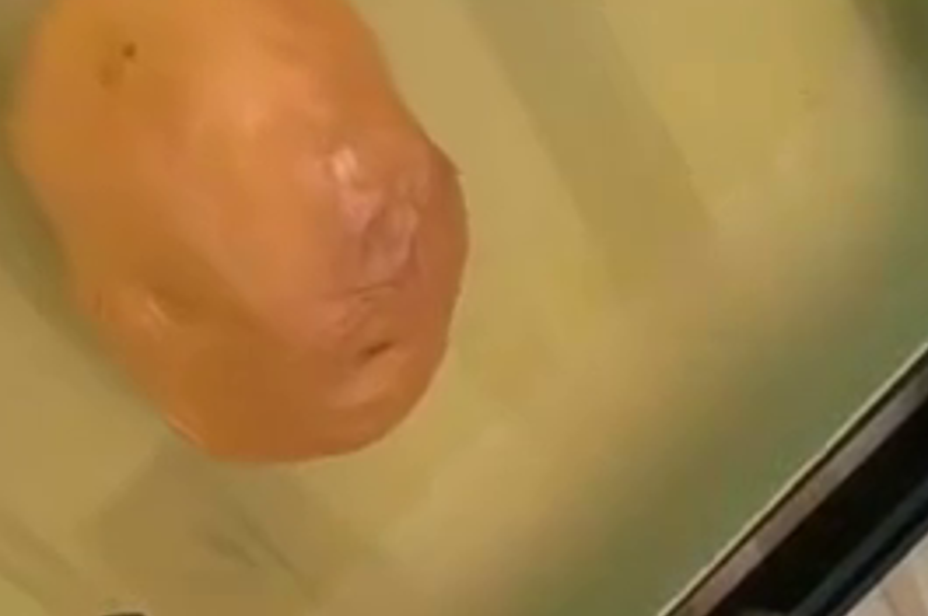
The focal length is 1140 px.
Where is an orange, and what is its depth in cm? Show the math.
Pixel: (239, 183)
Opposite edges: (70, 291), (397, 93)
Size in the image = sqrt((397 - 70)^2 + (291 - 93)^2) = 382 px
Actual size: about 5.7 cm
Distance from the camera = focal length * actual size / size in the image = 1140 * 5.7 / 382 = 17.0 cm
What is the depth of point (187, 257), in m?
0.161
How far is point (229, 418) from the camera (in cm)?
18.5
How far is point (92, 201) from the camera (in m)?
0.161
